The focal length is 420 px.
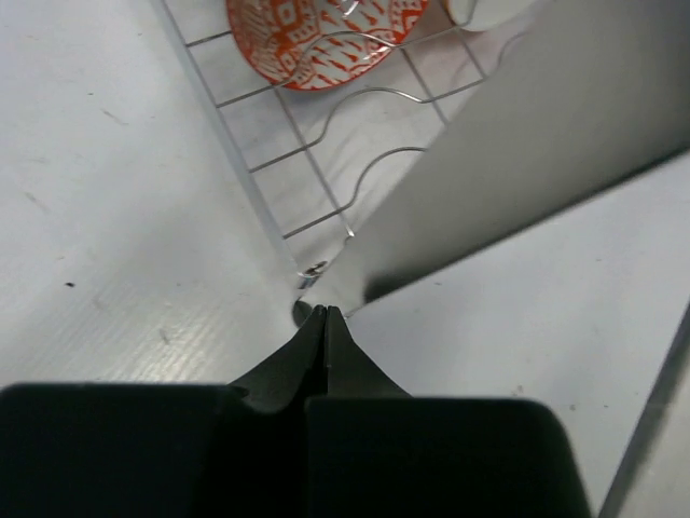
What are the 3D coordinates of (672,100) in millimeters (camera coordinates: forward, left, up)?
(39, -31, 15)

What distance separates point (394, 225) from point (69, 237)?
211 millimetres

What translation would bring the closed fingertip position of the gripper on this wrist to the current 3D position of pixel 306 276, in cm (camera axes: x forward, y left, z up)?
(10.4, 1.6, 0.9)

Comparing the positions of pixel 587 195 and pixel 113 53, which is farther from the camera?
pixel 113 53

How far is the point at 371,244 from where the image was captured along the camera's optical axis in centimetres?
11.1

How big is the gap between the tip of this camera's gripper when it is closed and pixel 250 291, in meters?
0.107

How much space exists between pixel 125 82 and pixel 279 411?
26.5 centimetres

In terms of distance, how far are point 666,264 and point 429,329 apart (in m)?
0.199

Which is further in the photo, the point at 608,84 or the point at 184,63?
the point at 184,63

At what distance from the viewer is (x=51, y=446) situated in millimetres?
32

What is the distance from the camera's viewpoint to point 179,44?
0.876 ft

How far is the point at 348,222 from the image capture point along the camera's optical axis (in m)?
0.266

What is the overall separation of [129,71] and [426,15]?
0.685 feet

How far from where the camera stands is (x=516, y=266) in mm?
285

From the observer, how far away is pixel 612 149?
46 millimetres

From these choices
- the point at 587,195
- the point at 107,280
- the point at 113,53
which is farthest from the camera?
the point at 113,53

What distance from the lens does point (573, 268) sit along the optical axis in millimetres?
294

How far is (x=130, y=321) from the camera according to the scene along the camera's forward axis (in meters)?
0.228

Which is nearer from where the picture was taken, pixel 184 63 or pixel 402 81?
pixel 184 63

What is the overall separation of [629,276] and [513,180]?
303 mm

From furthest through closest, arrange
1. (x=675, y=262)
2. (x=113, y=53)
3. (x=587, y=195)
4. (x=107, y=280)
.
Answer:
1. (x=675, y=262)
2. (x=113, y=53)
3. (x=107, y=280)
4. (x=587, y=195)

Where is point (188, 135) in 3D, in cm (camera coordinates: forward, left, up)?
(25.6, 9.5, 7.7)

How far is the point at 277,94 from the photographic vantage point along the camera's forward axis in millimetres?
273

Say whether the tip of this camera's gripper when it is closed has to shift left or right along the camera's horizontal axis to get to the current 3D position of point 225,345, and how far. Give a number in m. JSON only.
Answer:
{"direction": "left", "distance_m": 0.060}

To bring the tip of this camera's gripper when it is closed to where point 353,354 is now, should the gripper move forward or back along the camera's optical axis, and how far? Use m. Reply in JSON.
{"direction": "back", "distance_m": 0.051}

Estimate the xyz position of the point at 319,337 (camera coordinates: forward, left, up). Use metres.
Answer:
(0.114, 0.006, -0.020)

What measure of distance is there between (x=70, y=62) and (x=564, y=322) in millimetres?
354
